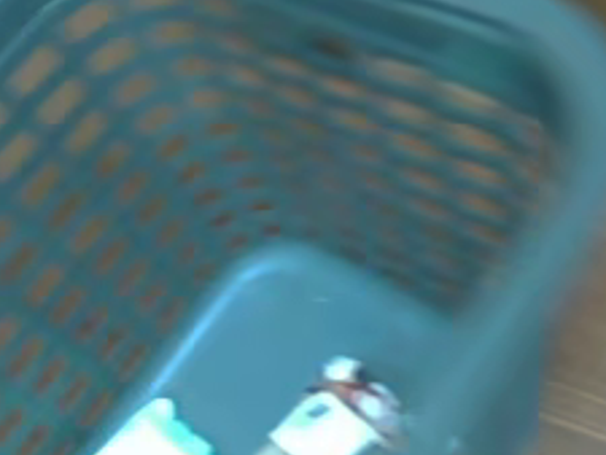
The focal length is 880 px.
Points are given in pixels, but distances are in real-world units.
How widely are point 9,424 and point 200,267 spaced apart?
146mm

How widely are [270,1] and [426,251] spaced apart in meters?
0.160

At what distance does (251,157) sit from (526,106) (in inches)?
9.09

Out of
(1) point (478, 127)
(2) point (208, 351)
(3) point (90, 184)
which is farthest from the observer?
(2) point (208, 351)

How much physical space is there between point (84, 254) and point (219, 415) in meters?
0.128

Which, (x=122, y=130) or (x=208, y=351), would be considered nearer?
(x=122, y=130)

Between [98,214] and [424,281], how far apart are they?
0.184 metres

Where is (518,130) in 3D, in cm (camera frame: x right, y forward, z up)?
(8.0, 32.0, 3.6)

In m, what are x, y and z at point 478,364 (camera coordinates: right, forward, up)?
(0.048, 0.233, -0.037)

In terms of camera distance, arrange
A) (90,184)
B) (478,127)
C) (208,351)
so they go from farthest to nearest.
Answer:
(208,351), (90,184), (478,127)

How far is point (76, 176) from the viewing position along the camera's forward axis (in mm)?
471

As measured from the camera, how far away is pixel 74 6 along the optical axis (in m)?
0.428

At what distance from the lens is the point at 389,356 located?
20.50 inches

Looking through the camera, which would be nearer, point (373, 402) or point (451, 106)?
point (451, 106)

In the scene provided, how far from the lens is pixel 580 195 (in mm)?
251

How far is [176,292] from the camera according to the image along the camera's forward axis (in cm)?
55.5

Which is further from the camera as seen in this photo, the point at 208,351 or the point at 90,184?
the point at 208,351

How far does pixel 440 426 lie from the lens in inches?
8.95

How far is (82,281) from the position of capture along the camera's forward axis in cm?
49.9

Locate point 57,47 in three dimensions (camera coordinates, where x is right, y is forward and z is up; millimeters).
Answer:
(-117, 435, 86)

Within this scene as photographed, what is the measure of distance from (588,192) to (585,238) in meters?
0.014

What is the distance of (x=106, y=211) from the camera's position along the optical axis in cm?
49.2

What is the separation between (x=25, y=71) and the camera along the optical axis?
0.428 metres
